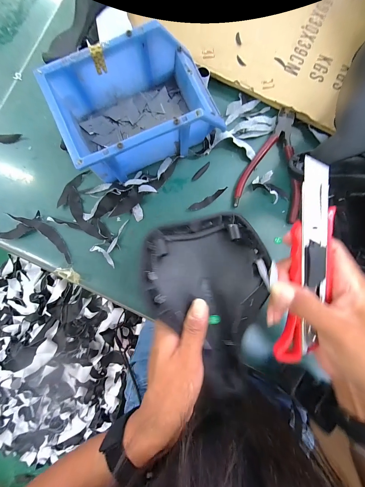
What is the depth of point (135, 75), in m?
0.219
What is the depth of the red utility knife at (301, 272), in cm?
17.7
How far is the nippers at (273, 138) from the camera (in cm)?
28.6
